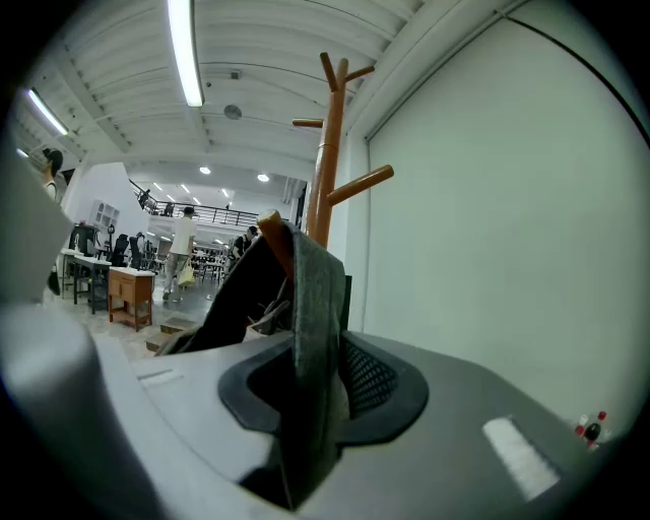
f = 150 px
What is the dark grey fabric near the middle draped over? It hangs over a low wooden peg of the stand.
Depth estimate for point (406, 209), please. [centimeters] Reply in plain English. Point (406, 209) sits about 91.7 centimetres away.
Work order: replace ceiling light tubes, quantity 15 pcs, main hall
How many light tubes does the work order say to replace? The work order calls for 15 pcs.
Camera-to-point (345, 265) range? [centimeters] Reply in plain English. Roughly 120.2 centimetres from the viewpoint.
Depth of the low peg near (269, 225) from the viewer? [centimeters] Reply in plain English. Its depth is about 10.3 centimetres.
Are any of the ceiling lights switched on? Yes, several are lit.
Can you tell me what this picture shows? It's a fisheye view of a large white indoor space, with a wooden stand with pegs and a dark piece of fabric close by, and tables and figures further back.
